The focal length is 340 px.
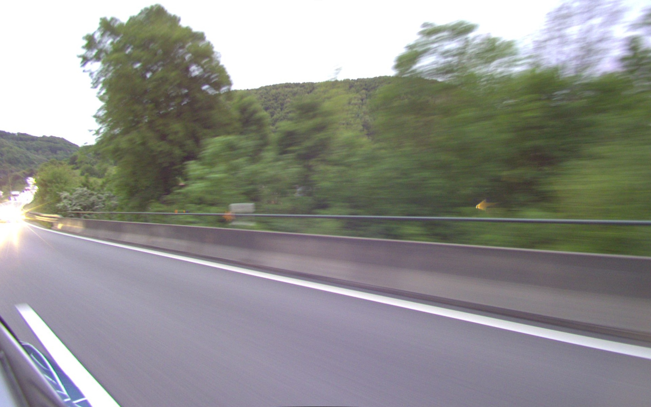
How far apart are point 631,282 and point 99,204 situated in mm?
48651

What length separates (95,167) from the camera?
22080mm

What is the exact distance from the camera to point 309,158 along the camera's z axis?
2078 centimetres

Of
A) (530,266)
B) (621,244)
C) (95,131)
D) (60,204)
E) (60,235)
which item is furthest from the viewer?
(60,204)

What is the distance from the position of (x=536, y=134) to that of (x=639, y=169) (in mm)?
8205

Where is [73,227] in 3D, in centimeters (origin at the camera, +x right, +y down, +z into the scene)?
(-1507, 150, 2062)

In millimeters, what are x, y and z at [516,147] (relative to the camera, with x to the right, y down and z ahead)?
(12515, -3391, 21539)

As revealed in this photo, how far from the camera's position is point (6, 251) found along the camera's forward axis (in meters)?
11.9

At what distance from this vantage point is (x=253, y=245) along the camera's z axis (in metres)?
8.24

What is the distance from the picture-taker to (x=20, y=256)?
1063 centimetres

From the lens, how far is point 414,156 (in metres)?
16.9

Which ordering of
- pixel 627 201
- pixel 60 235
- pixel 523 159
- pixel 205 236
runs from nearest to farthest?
pixel 205 236 < pixel 627 201 < pixel 60 235 < pixel 523 159

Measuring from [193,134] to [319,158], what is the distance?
1216 cm

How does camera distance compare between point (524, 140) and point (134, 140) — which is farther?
point (134, 140)

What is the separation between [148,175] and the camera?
27.1m

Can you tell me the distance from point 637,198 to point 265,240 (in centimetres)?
1342

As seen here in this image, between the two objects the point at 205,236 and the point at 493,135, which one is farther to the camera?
the point at 493,135

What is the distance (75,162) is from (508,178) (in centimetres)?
3282

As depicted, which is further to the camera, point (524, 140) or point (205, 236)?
point (524, 140)

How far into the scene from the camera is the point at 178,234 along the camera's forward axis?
10864 mm

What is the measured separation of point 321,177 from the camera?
2391cm

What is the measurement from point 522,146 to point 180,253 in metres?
19.5

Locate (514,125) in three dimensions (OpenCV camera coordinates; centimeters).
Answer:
(1105, -426, 1931)
